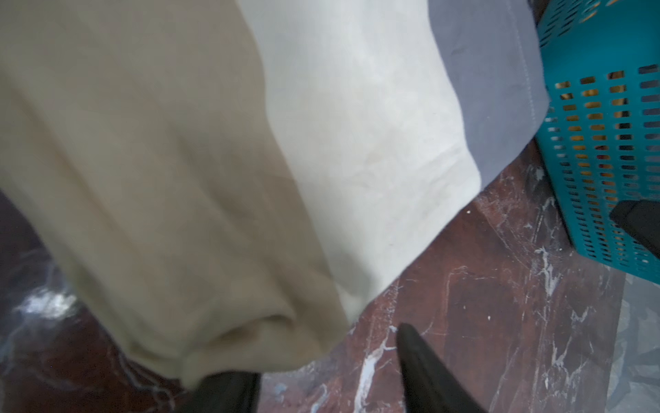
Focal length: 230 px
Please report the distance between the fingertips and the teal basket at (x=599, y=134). 10.1 in
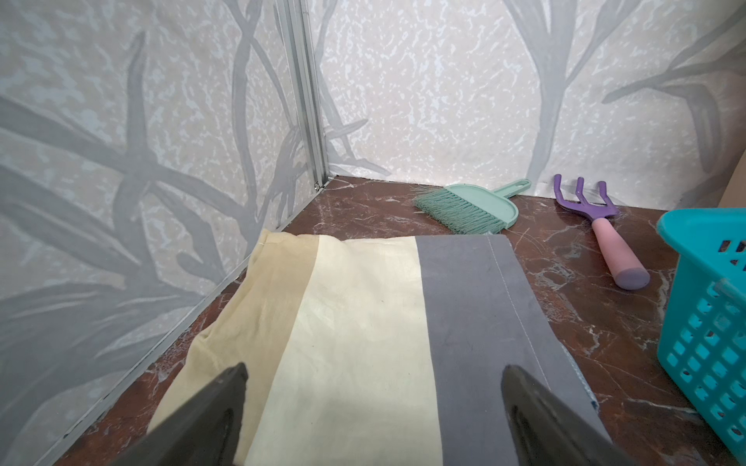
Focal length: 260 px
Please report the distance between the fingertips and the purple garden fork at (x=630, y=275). 11.6 in
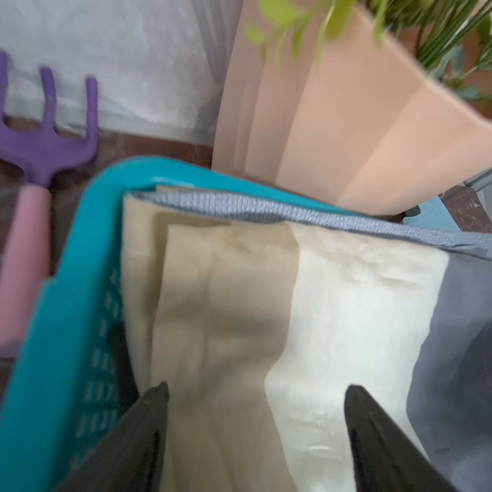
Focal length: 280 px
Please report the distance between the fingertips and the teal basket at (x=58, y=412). 2.4 in
